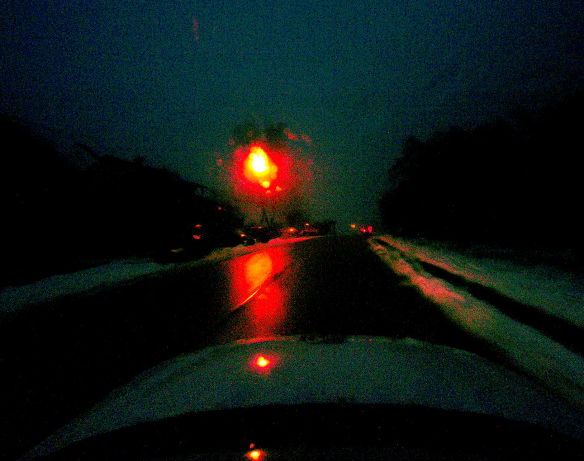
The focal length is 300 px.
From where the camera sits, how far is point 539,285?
5.65 m

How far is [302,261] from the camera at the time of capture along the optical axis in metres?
12.6

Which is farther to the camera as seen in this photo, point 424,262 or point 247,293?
point 424,262

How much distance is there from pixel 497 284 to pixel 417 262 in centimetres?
439

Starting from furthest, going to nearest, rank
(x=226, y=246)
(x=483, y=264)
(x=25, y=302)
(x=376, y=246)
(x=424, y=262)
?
(x=226, y=246) > (x=376, y=246) > (x=424, y=262) > (x=483, y=264) > (x=25, y=302)

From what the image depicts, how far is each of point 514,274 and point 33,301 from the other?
9.88 meters

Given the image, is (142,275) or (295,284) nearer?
(295,284)

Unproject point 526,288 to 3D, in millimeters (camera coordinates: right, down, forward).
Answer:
(4407, 1086, 5348)

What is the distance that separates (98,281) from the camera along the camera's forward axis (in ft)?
25.3

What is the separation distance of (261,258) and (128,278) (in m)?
6.36

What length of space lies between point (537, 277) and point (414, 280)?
9.27 feet

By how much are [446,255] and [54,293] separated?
11281 millimetres

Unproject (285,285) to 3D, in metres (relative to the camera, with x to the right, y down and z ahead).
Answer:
(-0.13, 1.37, 7.69)

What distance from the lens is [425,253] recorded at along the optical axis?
477 inches

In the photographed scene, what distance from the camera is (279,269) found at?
10.1 metres

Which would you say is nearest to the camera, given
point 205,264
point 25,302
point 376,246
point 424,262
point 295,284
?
point 25,302

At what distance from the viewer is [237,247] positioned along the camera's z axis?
61.6 ft

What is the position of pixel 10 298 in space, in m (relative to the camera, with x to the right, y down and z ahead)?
(-5.26, 1.25, 6.24)

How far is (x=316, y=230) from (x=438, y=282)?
42.3 meters

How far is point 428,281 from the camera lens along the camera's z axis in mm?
6534

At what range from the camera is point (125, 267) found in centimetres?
1036

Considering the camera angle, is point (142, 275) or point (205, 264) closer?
point (142, 275)

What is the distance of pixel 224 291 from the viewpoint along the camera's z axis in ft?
23.6
